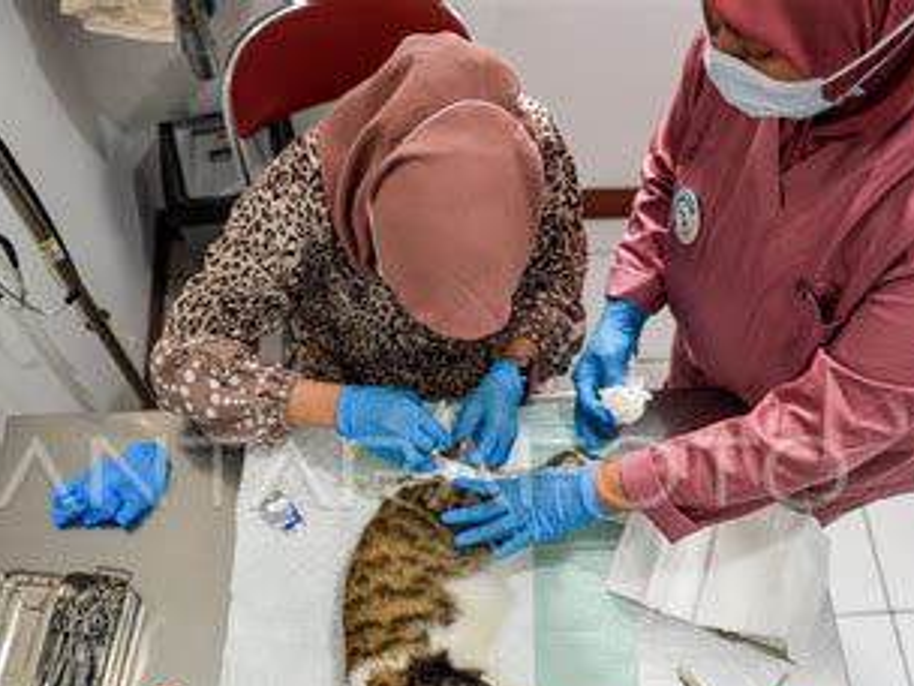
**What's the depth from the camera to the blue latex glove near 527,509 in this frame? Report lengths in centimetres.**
125.2cm.

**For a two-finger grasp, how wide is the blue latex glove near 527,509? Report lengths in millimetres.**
That'd be about 80mm.

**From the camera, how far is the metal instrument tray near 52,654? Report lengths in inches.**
That's 48.8in.

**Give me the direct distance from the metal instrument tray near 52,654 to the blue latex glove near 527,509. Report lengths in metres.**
Somewhere around 0.583m.

